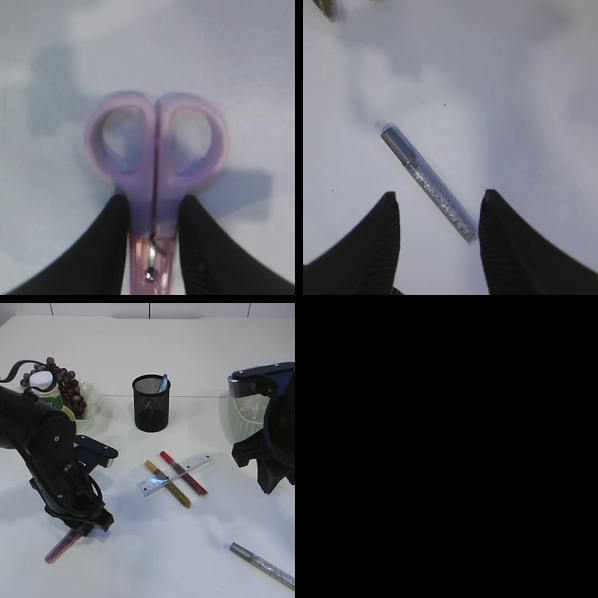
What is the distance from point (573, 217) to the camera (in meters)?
0.288

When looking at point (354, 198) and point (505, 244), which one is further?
point (354, 198)

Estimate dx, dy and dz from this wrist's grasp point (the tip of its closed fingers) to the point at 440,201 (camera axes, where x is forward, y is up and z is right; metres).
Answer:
(0.138, -0.025, -0.003)

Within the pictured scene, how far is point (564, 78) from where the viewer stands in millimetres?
249

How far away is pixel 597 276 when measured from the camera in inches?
2.66

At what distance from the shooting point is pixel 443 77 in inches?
9.50

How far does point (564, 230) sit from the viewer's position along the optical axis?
0.291 metres

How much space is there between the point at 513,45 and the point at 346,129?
151mm

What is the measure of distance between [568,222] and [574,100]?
0.114 meters

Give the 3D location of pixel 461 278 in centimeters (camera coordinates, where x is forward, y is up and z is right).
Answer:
(29.9, -12.6, 1.1)

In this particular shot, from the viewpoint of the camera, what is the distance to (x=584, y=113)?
0.850ft

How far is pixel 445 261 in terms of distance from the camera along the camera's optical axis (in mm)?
292

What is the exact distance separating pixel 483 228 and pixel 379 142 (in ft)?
0.531

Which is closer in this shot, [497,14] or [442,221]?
[497,14]

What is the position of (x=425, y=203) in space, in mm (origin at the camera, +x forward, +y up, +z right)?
(272, -50, -22)

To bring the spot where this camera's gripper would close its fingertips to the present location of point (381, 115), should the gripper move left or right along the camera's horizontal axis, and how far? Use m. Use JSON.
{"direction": "left", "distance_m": 0.052}

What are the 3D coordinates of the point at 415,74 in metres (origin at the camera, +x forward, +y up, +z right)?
(0.239, 0.059, -0.028)

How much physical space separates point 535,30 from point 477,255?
0.206m

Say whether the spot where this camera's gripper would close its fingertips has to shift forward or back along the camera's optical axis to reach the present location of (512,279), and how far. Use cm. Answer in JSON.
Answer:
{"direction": "back", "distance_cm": 4.4}

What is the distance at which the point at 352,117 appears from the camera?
0.804 feet

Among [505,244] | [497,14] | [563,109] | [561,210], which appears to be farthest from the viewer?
[561,210]

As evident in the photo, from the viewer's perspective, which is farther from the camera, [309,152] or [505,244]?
[309,152]

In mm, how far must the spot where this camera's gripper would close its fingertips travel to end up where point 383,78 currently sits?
147

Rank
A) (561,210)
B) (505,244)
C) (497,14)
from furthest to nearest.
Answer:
(561,210) → (497,14) → (505,244)

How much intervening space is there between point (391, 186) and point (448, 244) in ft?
0.258

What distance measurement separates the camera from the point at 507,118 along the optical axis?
255mm

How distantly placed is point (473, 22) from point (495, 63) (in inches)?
1.41
